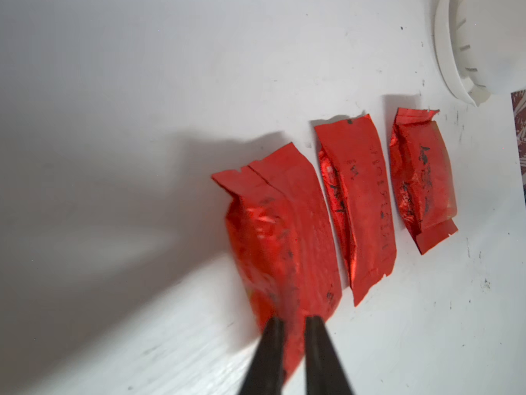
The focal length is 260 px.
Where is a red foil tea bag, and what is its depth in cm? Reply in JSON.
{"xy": [350, 154], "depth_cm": 15.9}
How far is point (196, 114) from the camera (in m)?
0.117
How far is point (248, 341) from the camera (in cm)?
12.8
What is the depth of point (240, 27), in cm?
13.2
